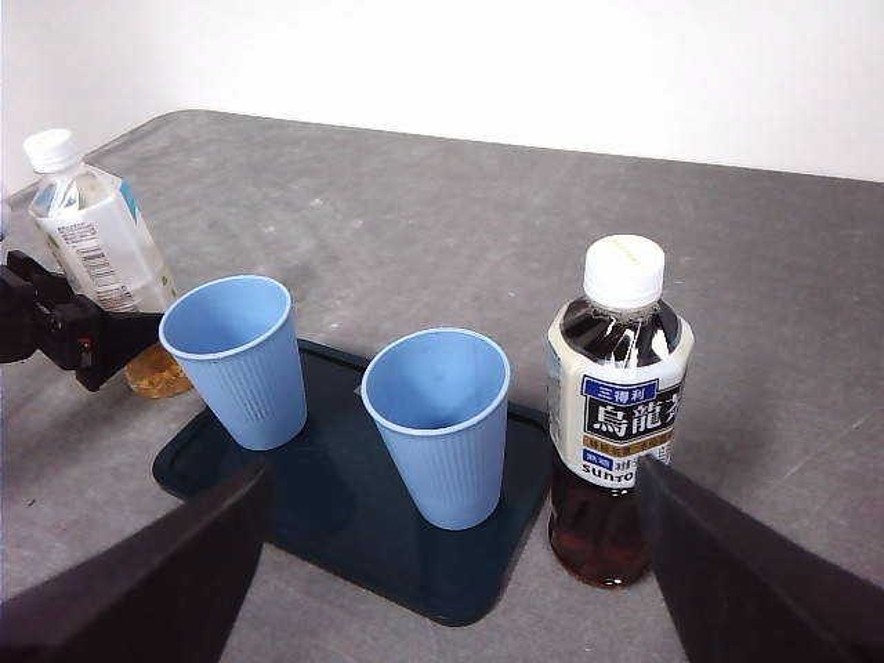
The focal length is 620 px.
From the camera's view, which way should the gripper move to get away from the cups: left or right? Right.
If the camera pans left, will the cups drift toward the middle of the frame? Yes.
